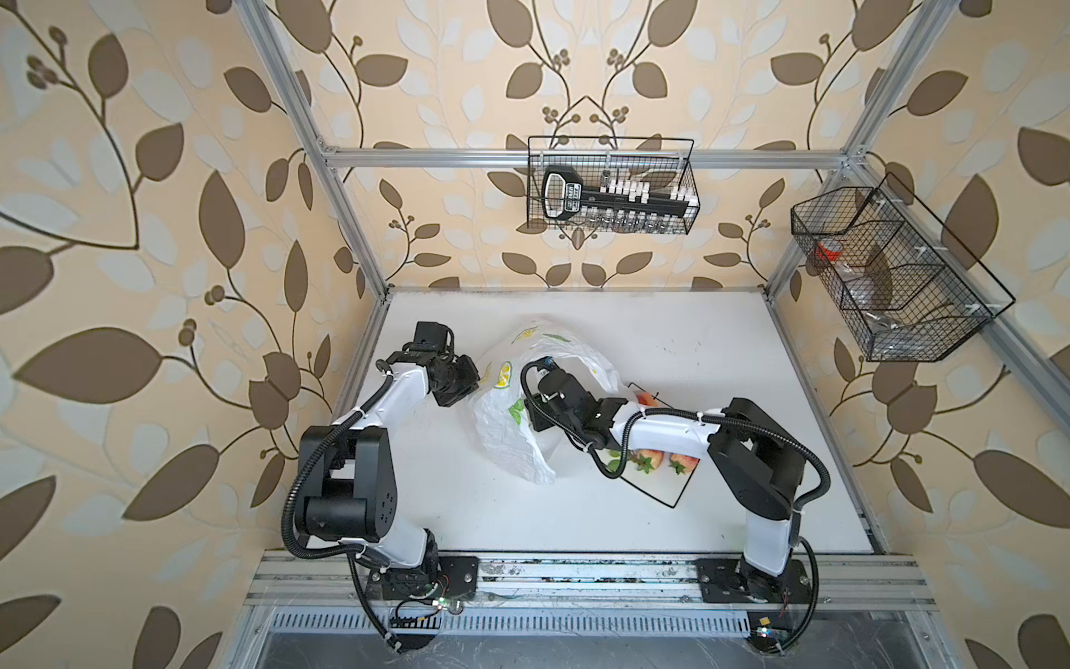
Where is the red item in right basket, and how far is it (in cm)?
(830, 248), 89.5 cm
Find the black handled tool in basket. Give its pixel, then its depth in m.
(564, 196), 0.862 m
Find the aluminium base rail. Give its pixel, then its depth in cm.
(517, 595), 73.8 cm
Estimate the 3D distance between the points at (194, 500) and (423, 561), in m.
0.36
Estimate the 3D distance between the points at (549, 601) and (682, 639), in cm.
23.3
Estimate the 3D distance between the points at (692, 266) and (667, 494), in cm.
66.2
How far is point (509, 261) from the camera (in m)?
1.19
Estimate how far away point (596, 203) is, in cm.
87.3
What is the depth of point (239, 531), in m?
0.72
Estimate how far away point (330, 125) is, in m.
0.91
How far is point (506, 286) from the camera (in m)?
1.26
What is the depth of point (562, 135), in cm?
90.9
